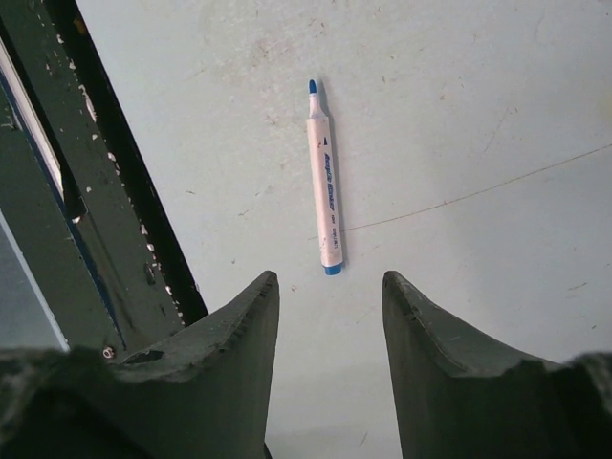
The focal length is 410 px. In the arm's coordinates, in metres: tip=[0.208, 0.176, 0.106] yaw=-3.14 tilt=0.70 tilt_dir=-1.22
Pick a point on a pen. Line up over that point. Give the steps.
Pen: pixel (317, 123)
Going straight down, the gripper lands at: (378, 222)
Error right in the picture ≈ -0.033 m
Error up in the picture ≈ 0.057 m
Picture right, in the arm's axes = (cos(yaw), sin(yaw)) = (cos(-3.14), sin(-3.14)) = (-1.000, -0.002)
Picture up, in the arm's axes = (-sin(yaw), cos(yaw)) = (0.002, -1.000)
Move = error right × picture right + error up × picture up = -0.033 × (-1.000, -0.002) + 0.057 × (0.002, -1.000) = (0.033, -0.057) m
New position = tip + move = (0.208, 0.176) + (0.033, -0.057) = (0.241, 0.119) m
Distance to move = √(0.033² + (-0.057)²) = 0.066 m
Lined up to begin with (within 0.02 m)? 0.066 ≥ 0.02, so no
